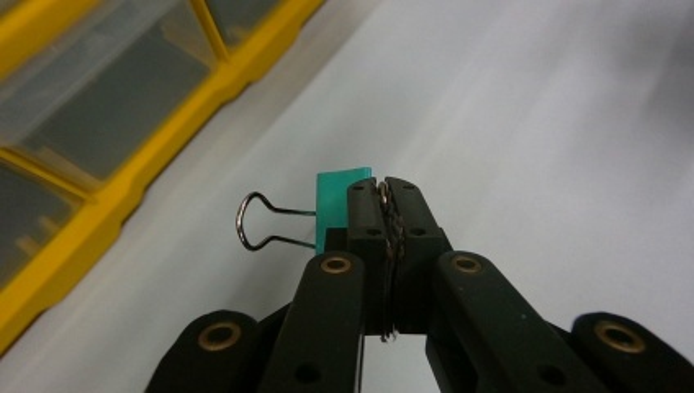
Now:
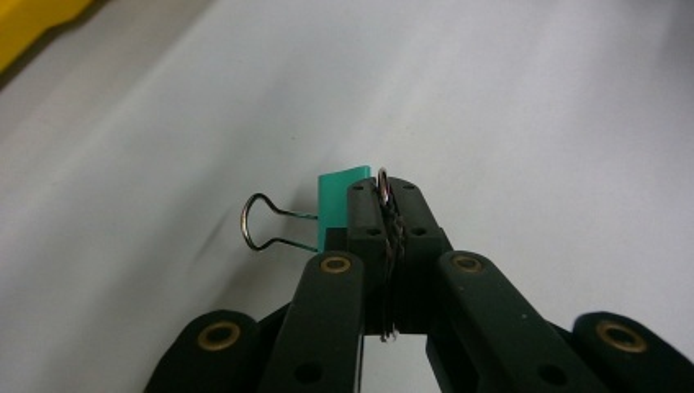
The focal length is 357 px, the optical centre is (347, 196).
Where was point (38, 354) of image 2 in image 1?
[207, 281]
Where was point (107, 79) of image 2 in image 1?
[247, 128]
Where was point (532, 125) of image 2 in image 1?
[529, 159]
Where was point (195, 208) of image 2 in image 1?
[293, 206]
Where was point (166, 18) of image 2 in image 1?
[281, 90]
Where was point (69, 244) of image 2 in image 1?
[224, 222]
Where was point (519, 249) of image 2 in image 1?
[511, 246]
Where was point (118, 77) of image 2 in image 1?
[253, 127]
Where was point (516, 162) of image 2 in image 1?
[513, 185]
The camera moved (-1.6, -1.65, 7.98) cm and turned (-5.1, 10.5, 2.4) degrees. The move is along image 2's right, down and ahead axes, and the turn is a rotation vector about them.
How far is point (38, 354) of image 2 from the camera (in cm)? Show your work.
Same point in image 1: (207, 281)
Lens distortion: small
With the camera's turn undone = (207, 281) rotated by (5.1, -10.5, -2.4) degrees = (132, 262)
Disparity in x = 132 - 38 = 94 px
Pixels from centre = 132 - 347 = -215 px
Depth = (focal length * move right - pixels from centre * move ahead) / disparity = (357 * (-1.6) - (-215) * 7.98) / 94 = (-571.2 - (-1715.7)) / 94 = 1144.5 / 94 = 12.2 cm
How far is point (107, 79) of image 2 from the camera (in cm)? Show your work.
Same point in image 1: (247, 128)
Lens distortion: small
With the camera's turn undone = (247, 128) rotated by (5.1, -10.5, -2.4) degrees = (165, 94)
Disparity in x = 165 - 107 = 58 px
Pixels from centre = 165 - 347 = -182 px
Depth = (focal length * move right - pixels from centre * move ahead) / disparity = (357 * (-1.6) - (-182) * 7.98) / 58 = (-571.2 - (-1452.36)) / 58 = 881.16 / 58 = 15.2 cm
